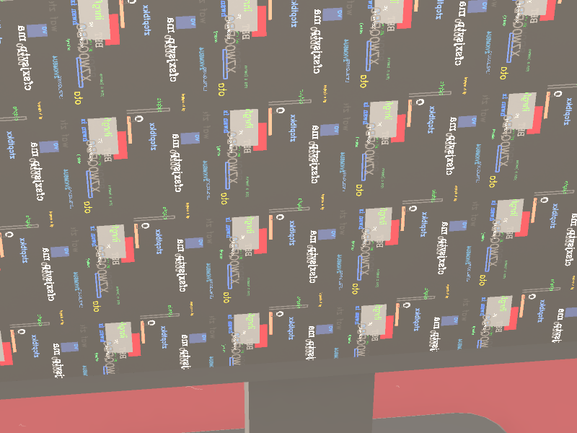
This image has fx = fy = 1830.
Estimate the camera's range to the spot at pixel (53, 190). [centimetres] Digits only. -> 69.4
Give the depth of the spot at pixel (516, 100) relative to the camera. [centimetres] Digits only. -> 68.8
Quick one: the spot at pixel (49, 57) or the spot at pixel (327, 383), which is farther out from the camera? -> spot at pixel (327, 383)
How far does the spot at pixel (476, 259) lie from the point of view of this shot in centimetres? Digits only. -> 74.0
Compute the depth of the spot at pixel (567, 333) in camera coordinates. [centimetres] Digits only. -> 77.4
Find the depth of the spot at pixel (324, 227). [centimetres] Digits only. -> 72.0
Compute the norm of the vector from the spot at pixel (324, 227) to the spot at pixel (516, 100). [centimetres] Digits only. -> 9.2
